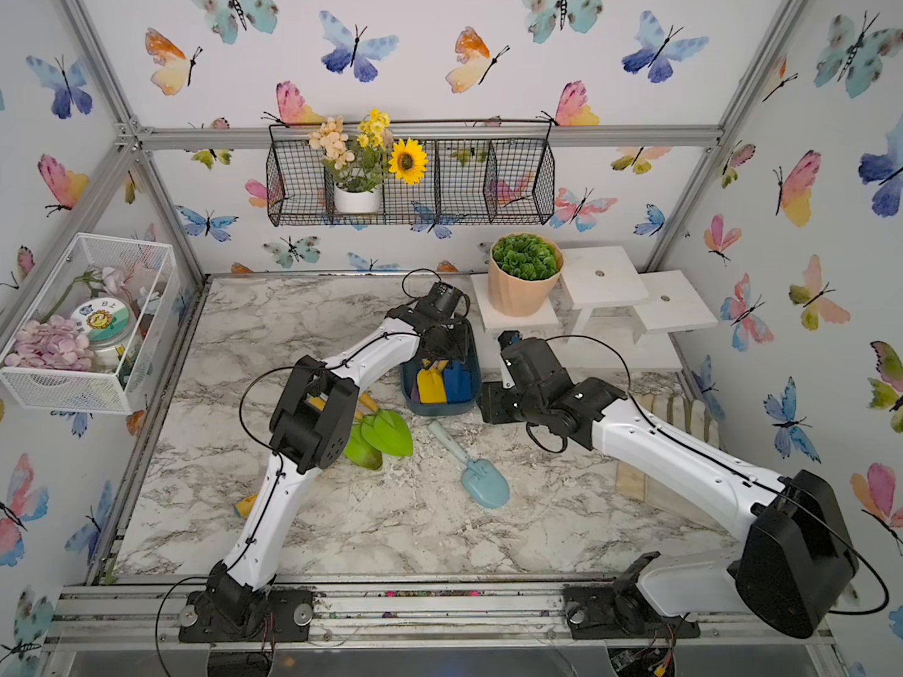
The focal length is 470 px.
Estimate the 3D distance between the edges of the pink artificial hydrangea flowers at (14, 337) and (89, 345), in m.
0.086
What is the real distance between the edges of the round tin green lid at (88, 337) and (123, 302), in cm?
6.4
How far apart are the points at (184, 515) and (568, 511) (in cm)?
69.9
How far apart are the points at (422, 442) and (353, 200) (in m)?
0.503
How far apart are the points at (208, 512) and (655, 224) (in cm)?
116.5
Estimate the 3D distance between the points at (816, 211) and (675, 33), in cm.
38.6
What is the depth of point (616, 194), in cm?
107.7
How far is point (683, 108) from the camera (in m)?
0.931
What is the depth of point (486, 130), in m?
0.966
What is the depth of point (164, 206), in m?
1.064
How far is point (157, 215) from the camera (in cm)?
107.3
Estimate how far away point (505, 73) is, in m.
0.886
